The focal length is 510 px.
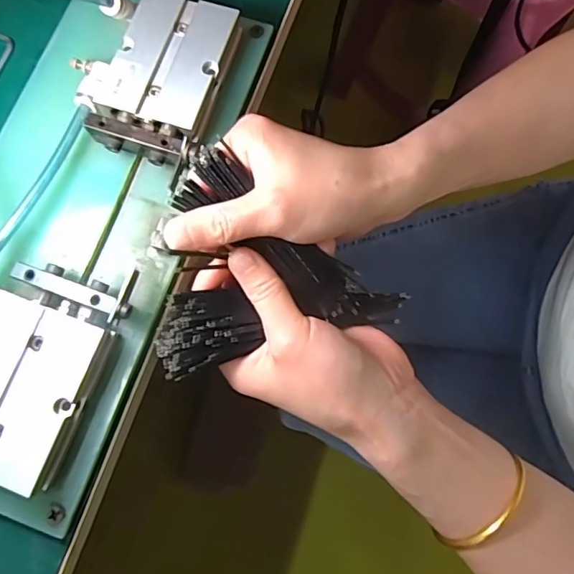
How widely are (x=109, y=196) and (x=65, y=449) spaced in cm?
12.4

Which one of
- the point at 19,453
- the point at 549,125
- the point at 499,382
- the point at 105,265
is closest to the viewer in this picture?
the point at 19,453

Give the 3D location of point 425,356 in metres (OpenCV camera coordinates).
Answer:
(0.142, 0.069, 0.538)

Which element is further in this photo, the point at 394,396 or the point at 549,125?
the point at 549,125

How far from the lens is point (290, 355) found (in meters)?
0.237

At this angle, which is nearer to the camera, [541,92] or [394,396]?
[394,396]

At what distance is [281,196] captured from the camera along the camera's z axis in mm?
225

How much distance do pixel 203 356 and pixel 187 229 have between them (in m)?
0.063

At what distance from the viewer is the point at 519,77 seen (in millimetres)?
277

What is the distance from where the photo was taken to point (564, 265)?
1.369 ft

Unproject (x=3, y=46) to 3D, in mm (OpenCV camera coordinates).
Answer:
(-169, -144, 286)

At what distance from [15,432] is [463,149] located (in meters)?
0.249

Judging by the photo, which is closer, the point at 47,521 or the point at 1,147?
the point at 47,521

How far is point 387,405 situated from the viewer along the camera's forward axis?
0.244 meters

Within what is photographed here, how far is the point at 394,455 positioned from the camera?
24.3 cm

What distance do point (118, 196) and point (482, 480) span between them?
0.758 feet

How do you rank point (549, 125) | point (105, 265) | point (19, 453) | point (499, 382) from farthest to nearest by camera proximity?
1. point (499, 382)
2. point (549, 125)
3. point (105, 265)
4. point (19, 453)

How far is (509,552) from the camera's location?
0.259 m

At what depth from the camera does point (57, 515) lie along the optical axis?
240 millimetres

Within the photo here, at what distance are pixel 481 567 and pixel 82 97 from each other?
30.6 cm

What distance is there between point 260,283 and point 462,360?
350 mm

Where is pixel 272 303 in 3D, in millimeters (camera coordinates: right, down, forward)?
(-7, 7, 243)

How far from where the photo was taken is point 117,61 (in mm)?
258
